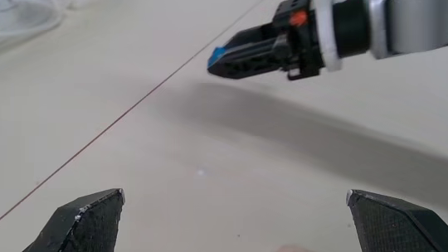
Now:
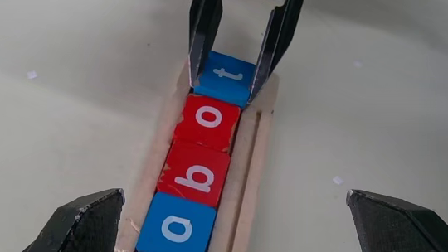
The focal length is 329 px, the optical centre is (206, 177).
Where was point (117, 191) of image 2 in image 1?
on the gripper
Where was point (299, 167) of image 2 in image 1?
out of view
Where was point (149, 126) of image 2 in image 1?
out of view
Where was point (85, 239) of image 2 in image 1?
on the gripper
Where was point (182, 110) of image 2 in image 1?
out of view
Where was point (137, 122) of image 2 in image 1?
out of view
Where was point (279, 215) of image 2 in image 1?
out of view
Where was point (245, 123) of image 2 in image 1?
out of view
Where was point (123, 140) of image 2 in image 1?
out of view
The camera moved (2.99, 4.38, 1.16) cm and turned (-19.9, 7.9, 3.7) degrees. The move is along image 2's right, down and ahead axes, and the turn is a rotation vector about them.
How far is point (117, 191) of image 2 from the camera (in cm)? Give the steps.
Match in image 1: it moves with the camera, so can't triangulate
Estimated depth ≈ 9.6 cm
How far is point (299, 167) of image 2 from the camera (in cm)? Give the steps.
Match in image 1: out of view, so can't triangulate
Estimated depth ≈ 17.8 cm
